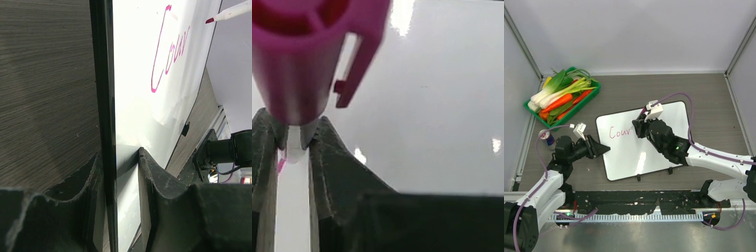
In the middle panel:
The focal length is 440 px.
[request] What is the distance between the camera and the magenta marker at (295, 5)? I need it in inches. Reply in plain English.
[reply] The distance from the camera to the magenta marker at (295, 5) is 2.1 in.
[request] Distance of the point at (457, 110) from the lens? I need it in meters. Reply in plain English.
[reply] From where the picture was taken, the point at (457, 110) is about 0.192 m away.
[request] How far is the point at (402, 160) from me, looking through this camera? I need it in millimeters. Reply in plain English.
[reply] Relative to the camera, the point at (402, 160) sits at a depth of 201 mm.
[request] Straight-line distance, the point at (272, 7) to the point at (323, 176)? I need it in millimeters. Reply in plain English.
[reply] The distance of the point at (272, 7) from the point at (323, 176) is about 46 mm.
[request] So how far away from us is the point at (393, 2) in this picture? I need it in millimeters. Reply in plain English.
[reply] The point at (393, 2) lies at roughly 186 mm from the camera.
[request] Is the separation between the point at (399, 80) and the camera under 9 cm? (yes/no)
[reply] No.
